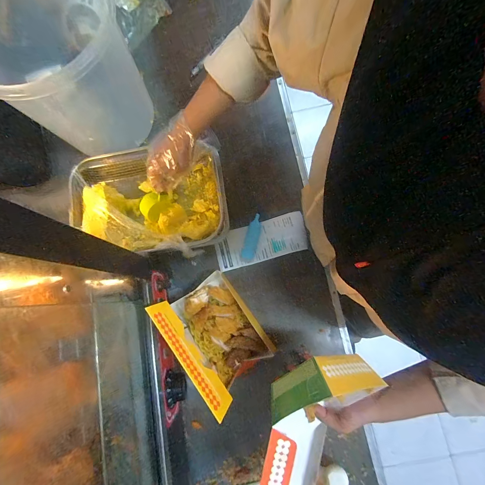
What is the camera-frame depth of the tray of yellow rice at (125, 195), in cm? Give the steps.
Edge pixels: (69, 200), (226, 200)
True size parallel to the image plane ≈ 31.6 cm
Apparent size = 226 − 69 = 157 px
Focal length ≈ 250 px
Depth = focal length × true size ÷ apparent size = 250 × 31.6 ÷ 157 = 50.3 cm
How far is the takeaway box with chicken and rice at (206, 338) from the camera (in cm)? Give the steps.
Edge pixels: (147, 306), (222, 422)
True size parallel to the image plane ≈ 22.2 cm
Apparent size = √((222 − 147)² + (422 − 306)²) = 138 px
Depth = focal length × true size ÷ apparent size = 250 × 22.2 ÷ 138 = 40.2 cm
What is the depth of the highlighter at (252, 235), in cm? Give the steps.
Edge pixels: (258, 213), (246, 262)
True size parallel to the image plane ≈ 10.2 cm
Apparent size = √((258 − 246)² + (262 − 213)²) = 50 px
Depth = focal length × true size ÷ apparent size = 250 × 10.2 ÷ 50 = 51.0 cm
